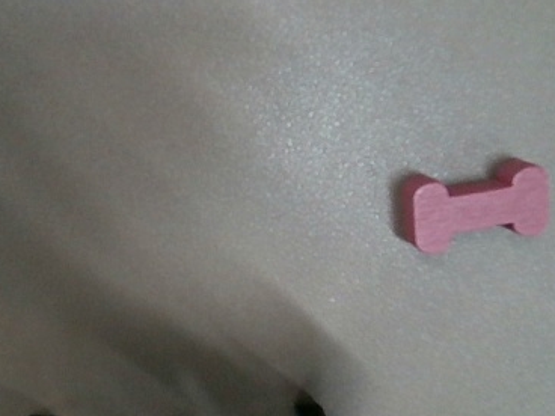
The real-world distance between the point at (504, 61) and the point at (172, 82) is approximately 7.4 centimetres.
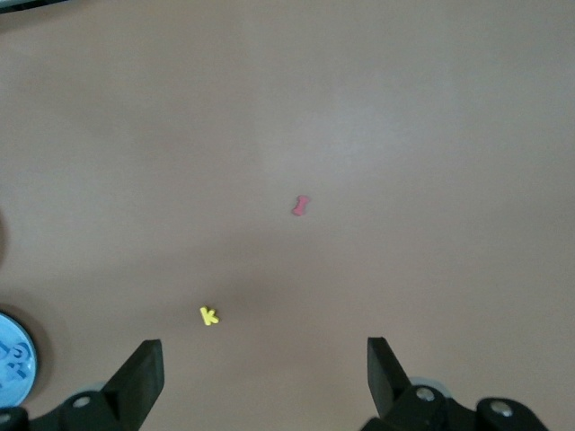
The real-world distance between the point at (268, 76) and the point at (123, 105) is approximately 24.0 centimetres.
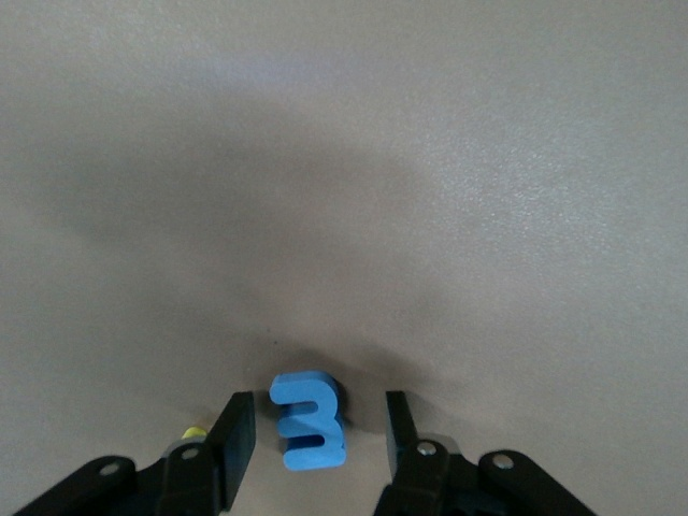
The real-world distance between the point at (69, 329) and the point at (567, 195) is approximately 18.8 centimetres.
